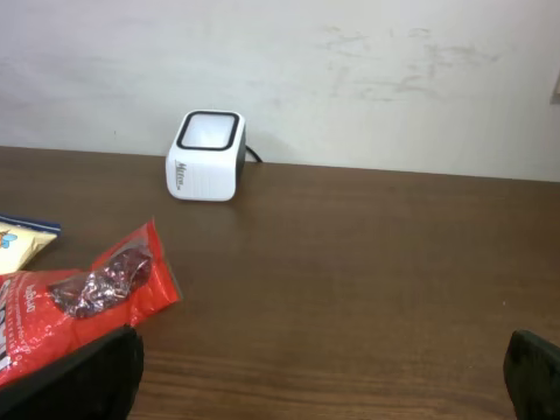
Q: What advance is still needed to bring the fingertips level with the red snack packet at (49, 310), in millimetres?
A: 144mm
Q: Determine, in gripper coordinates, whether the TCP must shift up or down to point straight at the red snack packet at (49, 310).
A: down
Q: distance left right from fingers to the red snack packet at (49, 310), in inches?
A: left by 7.8in
